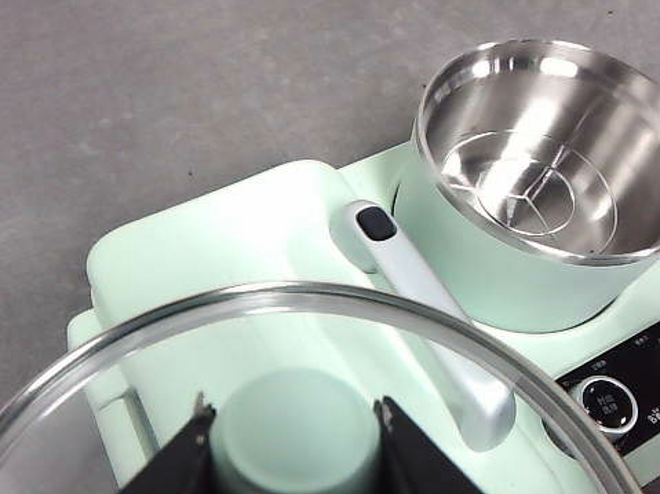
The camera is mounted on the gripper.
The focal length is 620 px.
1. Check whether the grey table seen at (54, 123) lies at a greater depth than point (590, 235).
Yep
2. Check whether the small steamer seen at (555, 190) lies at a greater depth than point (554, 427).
Yep
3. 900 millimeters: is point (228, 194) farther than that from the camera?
Nope
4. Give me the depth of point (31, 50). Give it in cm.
55.0 centimeters.
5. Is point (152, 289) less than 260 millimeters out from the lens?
Nope
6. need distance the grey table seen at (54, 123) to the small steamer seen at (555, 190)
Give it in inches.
Estimated: 15.2 inches.
